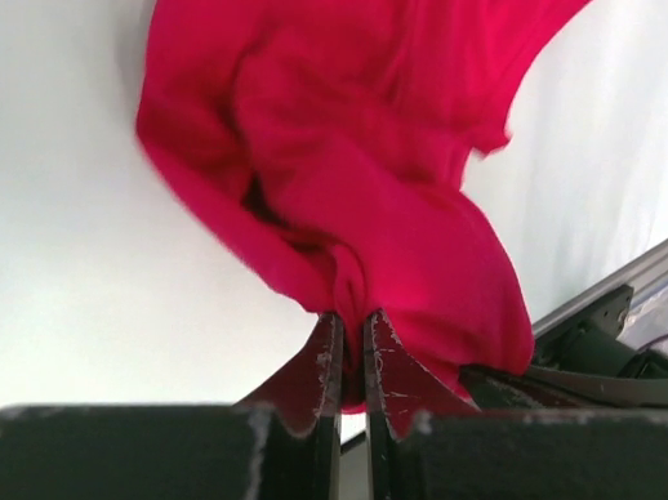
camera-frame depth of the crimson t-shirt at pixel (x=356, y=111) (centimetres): 24.2
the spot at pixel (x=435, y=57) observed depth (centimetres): 25.4
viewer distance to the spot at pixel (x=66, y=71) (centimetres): 18.4
